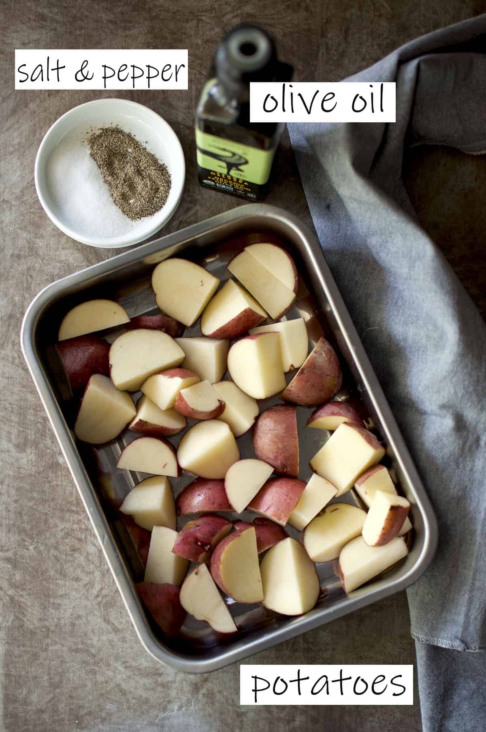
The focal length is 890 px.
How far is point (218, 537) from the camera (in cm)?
66.1
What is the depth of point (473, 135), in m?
0.681
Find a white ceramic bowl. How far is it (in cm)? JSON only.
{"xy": [143, 132], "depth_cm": 69.0}
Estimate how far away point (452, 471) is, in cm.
65.3
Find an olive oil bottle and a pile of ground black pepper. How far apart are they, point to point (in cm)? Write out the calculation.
Olive oil bottle: pixel (229, 116), depth: about 58.3 cm
Pile of ground black pepper: pixel (129, 172), depth: about 68.0 cm
Difference across the image: about 7.9 cm
Depth difference = 68.0 - 58.3 = 9.7 cm
Distance = sqrt(difference across the image^2 + depth difference^2) = sqrt(7.9^2 + 9.7^2) = 12.5 cm
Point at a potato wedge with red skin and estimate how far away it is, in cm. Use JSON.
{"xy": [278, 439], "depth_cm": 66.3}
